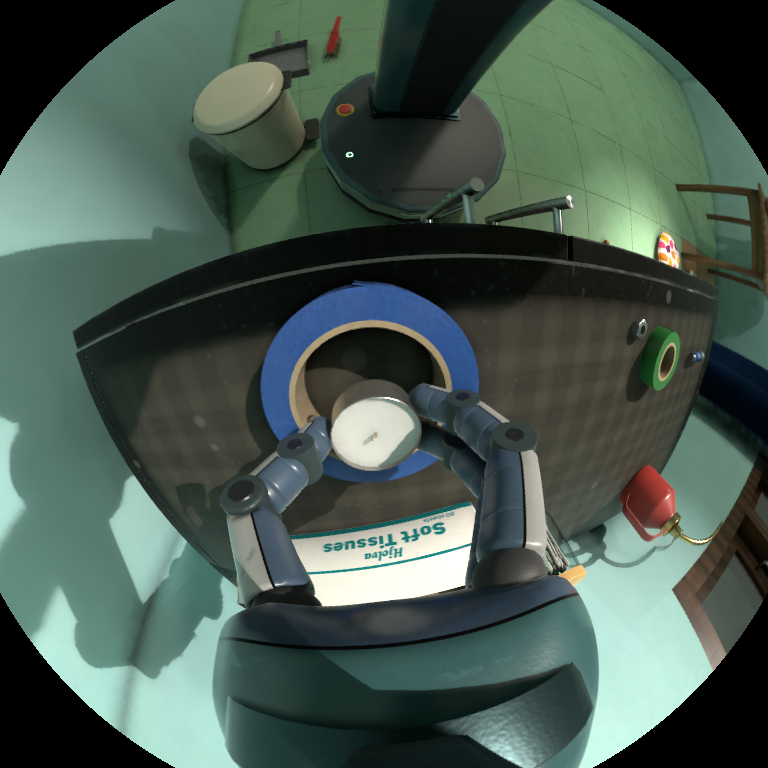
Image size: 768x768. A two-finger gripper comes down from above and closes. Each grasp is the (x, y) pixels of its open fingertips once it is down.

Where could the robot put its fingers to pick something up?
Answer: [[631, 345], [641, 309]]

